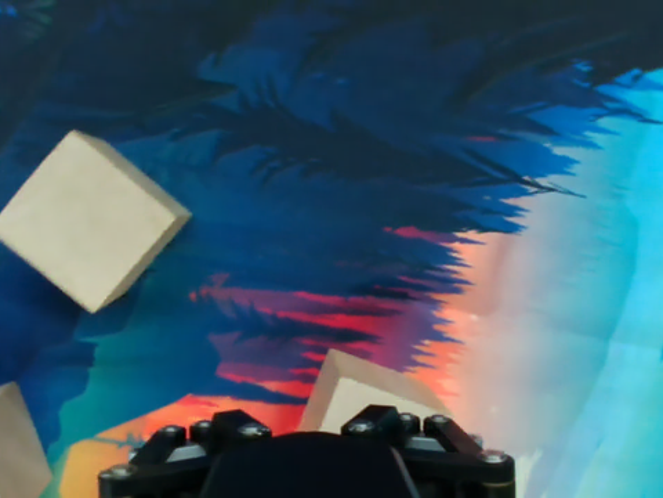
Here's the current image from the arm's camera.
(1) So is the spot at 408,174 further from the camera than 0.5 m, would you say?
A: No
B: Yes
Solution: A
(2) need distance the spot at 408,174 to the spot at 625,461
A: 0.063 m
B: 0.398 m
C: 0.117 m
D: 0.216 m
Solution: D
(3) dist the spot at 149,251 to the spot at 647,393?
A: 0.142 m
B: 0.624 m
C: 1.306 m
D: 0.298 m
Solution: D
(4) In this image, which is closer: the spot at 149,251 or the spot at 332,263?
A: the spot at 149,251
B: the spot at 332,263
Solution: A
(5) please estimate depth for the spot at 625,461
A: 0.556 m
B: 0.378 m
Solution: B
